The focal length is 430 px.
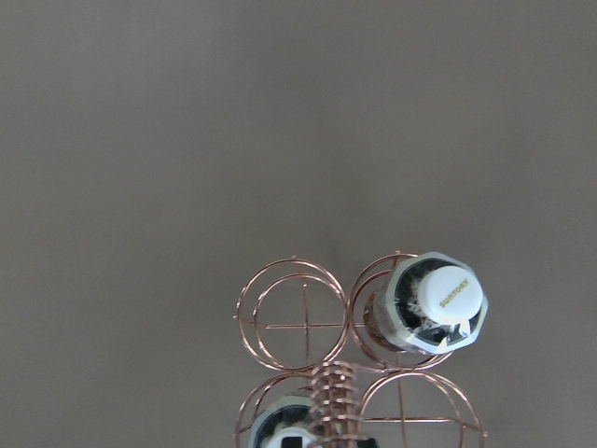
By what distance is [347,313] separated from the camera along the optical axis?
46.4 cm

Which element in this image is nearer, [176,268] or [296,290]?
[296,290]

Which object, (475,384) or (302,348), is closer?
(475,384)

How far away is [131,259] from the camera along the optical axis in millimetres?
532

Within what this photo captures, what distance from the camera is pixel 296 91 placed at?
490 mm

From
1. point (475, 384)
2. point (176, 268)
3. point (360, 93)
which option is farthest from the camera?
point (176, 268)

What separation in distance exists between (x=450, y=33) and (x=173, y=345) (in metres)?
0.463

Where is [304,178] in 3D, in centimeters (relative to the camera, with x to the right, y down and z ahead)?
(0.6, -5.3, 48.3)

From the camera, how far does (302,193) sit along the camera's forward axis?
0.483m

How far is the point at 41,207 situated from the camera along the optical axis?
56.9 centimetres

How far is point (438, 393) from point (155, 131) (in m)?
0.438

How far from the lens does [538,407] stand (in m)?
0.415

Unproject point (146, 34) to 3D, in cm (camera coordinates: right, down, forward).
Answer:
(-19.0, -24.1, 54.2)

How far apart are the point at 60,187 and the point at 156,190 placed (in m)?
0.142

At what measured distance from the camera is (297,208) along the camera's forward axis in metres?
0.484

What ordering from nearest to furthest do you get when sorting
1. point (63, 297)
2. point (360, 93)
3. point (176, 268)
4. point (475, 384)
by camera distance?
point (475, 384), point (360, 93), point (176, 268), point (63, 297)

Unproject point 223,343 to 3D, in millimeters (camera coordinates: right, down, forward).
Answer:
(-86, 134, 497)

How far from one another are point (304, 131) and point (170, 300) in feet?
0.830

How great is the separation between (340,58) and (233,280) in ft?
0.906

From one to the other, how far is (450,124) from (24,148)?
1.776ft

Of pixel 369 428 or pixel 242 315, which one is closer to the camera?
pixel 369 428

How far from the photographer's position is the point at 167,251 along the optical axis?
1.707 ft

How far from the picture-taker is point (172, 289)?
0.516 meters
